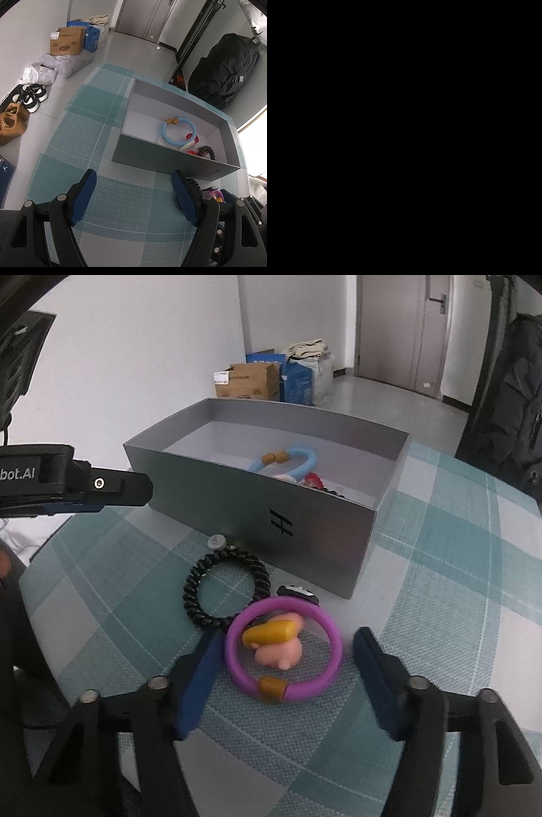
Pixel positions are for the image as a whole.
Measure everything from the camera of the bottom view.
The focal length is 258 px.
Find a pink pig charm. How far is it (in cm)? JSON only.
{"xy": [279, 653], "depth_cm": 10.0}
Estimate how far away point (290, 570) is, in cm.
14.7
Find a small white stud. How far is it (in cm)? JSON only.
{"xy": [216, 541], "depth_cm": 15.6}
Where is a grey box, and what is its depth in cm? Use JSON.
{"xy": [284, 525], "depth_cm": 12.1}
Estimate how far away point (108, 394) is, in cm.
61.0
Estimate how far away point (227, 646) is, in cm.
11.2
